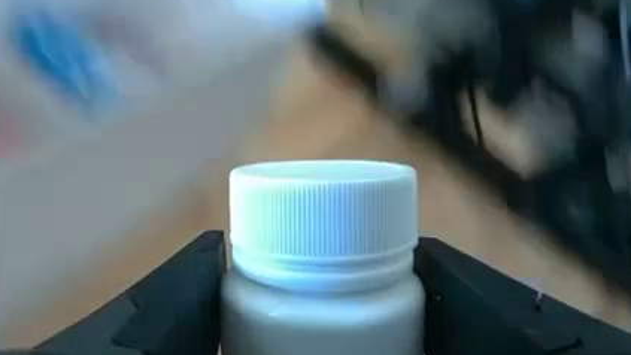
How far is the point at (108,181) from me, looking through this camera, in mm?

357 mm

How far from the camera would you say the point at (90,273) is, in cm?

38.1 cm

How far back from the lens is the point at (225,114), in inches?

17.4 in

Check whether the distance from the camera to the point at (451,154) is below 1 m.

Yes

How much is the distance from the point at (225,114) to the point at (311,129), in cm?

16.3 cm

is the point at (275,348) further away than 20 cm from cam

No

